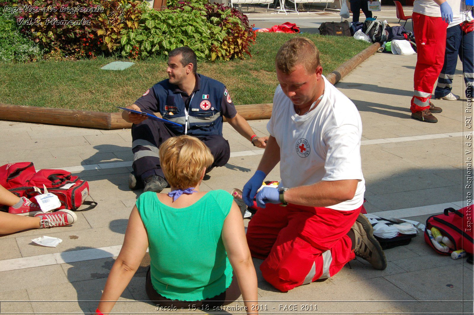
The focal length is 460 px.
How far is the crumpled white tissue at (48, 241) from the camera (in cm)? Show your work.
Edges: (32, 239), (58, 243)
Actual size ≈ 19.6 cm
Size in pixels = √((58 - 32)² + (243 - 239)²) = 26 px
Distance = focal length × actual size / size in pixels = 460 × 19.6 / 26 = 346.8 cm
